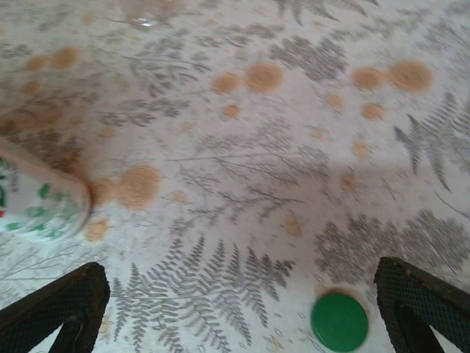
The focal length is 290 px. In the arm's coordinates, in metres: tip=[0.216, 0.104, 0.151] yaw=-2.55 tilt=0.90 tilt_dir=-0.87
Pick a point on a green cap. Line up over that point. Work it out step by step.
Green cap: pixel (340, 323)
Going straight down, the gripper lands at: (266, 294)
Gap right in the picture ≈ 0.053 m
Gap up in the picture ≈ -0.022 m
Picture right, in the arm's axes = (cos(yaw), sin(yaw)) = (cos(-2.55), sin(-2.55)) = (-0.830, -0.558)
Picture up, in the arm's axes = (-sin(yaw), cos(yaw)) = (0.558, -0.830)
Move = gap right × picture right + gap up × picture up = 0.053 × (-0.830, -0.558) + (-0.022) × (0.558, -0.830) = (-0.056, -0.011) m
Target = tip + move = (0.216, 0.104) + (-0.056, -0.011) = (0.160, 0.093) m
Distance to move = √((-0.056)² + (-0.011)²) = 0.057 m
Lined up before moving (within 0.02 m)? 0.057 ≥ 0.02, so no
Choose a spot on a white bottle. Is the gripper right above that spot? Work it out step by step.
White bottle: pixel (45, 201)
Going straight down, the gripper lands at: (266, 294)
Gap right in the picture ≈ -0.160 m
Gap up in the picture ≈ 0.063 m
Picture right, in the arm's axes = (cos(yaw), sin(yaw)) = (cos(-2.55), sin(-2.55)) = (-0.830, -0.558)
Picture up, in the arm's axes = (-sin(yaw), cos(yaw)) = (0.558, -0.830)
Move = gap right × picture right + gap up × picture up = -0.160 × (-0.830, -0.558) + 0.063 × (0.558, -0.830) = (0.168, 0.037) m
Target = tip + move = (0.216, 0.104) + (0.168, 0.037) = (0.384, 0.141) m
Distance to move = √(0.168² + 0.037²) = 0.172 m
Lined up (within 0.02 m)? 0.172 ≥ 0.02, so no
